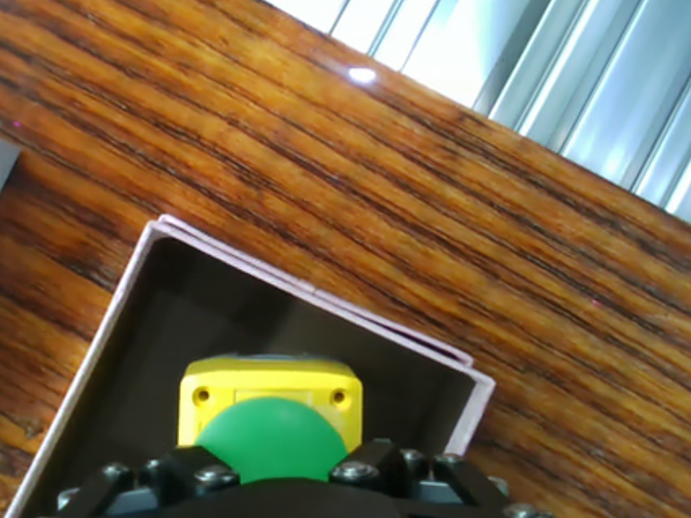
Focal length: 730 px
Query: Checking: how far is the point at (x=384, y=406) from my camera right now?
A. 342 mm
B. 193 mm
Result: A
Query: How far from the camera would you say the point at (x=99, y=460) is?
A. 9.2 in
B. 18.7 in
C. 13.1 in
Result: C
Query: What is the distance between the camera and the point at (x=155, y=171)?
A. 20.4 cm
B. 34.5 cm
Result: B
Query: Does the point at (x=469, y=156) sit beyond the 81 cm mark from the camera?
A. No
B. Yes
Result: A
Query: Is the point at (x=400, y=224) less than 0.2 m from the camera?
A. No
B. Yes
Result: A
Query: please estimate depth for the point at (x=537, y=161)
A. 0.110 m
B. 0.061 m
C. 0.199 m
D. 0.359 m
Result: D
